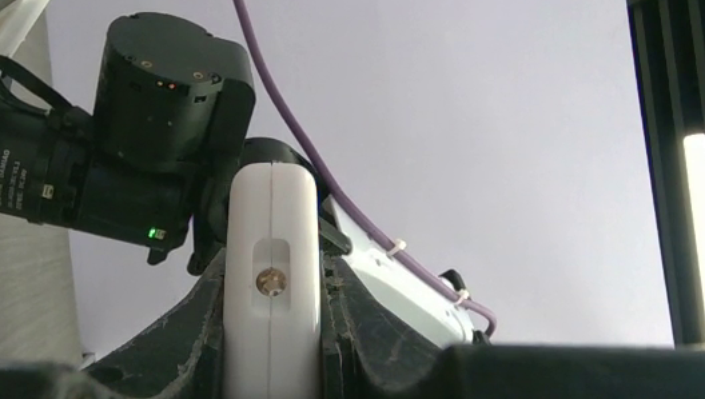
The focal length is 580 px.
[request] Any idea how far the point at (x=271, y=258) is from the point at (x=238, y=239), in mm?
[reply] 7
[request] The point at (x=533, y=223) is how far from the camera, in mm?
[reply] 951
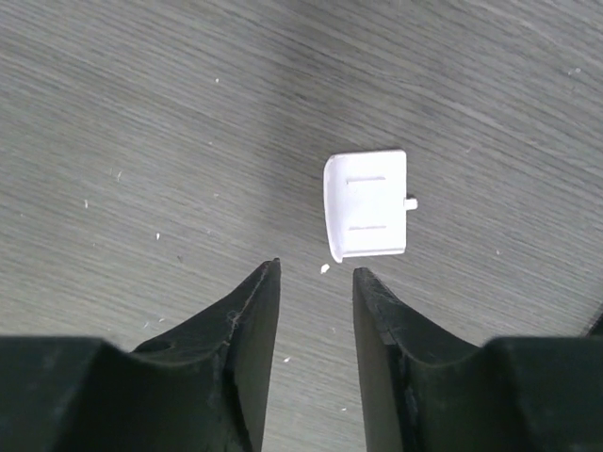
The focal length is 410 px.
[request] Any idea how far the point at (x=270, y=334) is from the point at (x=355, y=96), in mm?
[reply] 99
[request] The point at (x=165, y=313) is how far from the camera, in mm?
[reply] 216
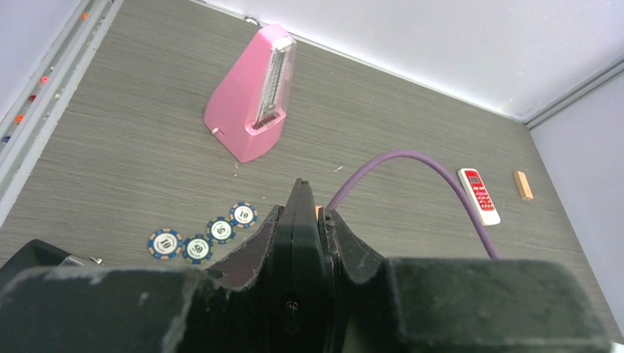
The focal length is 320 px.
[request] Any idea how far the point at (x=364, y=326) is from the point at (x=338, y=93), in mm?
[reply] 676
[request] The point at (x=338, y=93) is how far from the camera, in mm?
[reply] 690
